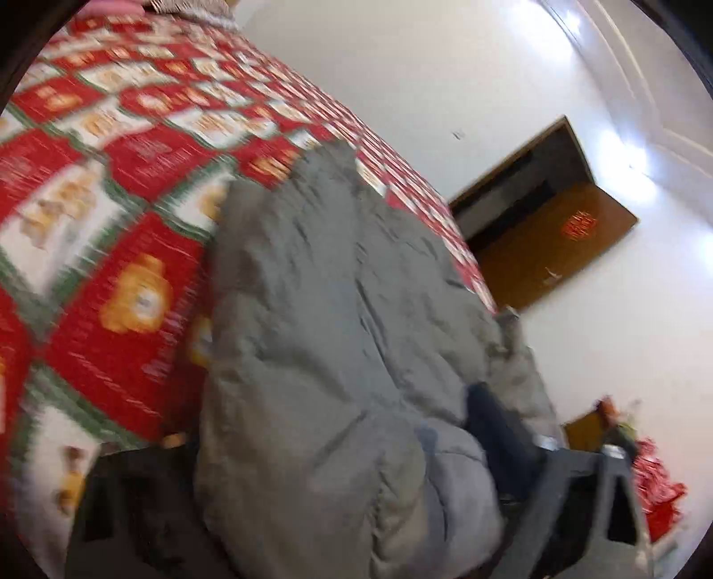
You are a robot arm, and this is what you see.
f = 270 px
Q: Say the depth of the surface at column 531, row 340.
A: 1.87 m
Q: Estimate the camera's range to the surface at column 396, row 119.
A: 1.72 m
Q: which of the surface at column 175, row 369 and the surface at column 576, row 223 does the camera see from farther away
A: the surface at column 576, row 223
Q: At what distance from the camera does the surface at column 496, row 258 appear?
A: 2.54 m
Q: How far does the camera sit from the surface at column 415, row 199?
A: 0.62 m
Q: What is the distance between the camera and the surface at column 499, row 255?
A: 2.52 m
